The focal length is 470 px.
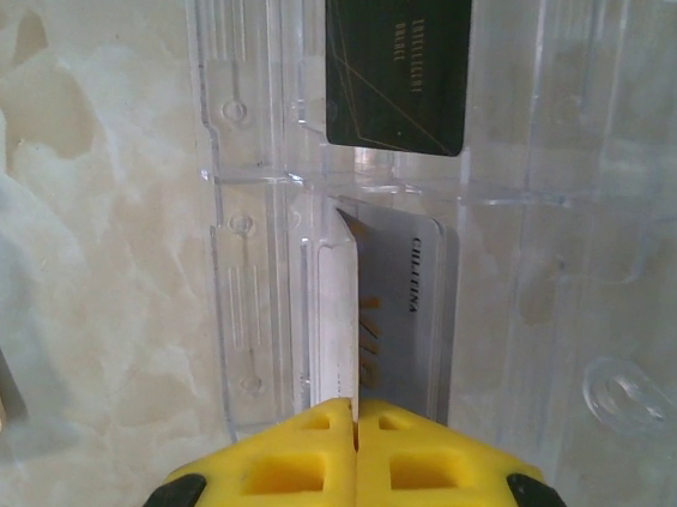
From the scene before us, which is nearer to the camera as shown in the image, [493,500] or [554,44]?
[493,500]

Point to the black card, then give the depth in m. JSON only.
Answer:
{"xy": [396, 56], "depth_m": 0.104}

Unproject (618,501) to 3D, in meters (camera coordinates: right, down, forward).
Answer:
(0.151, 0.134, 0.250)

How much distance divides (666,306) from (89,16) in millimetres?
261

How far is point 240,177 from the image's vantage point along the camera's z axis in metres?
0.158

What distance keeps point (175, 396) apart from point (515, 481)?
0.141 meters

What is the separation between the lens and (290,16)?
0.147 metres

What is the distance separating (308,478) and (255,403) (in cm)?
11.5

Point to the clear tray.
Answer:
(542, 254)

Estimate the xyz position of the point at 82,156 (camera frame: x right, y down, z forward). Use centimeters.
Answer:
(-7.9, -3.0, 14.5)

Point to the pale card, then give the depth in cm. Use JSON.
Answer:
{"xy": [404, 314], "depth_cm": 10.5}

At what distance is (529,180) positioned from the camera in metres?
0.184

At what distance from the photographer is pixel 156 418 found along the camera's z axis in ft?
0.571

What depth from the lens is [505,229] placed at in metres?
0.187

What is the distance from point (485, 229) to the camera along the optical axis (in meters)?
0.185

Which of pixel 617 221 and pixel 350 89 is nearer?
pixel 350 89

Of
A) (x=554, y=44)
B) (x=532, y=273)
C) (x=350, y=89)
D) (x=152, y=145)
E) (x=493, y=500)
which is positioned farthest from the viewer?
(x=532, y=273)

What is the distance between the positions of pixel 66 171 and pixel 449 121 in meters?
0.118

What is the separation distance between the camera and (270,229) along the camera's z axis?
0.540 feet

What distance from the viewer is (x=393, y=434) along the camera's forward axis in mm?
75
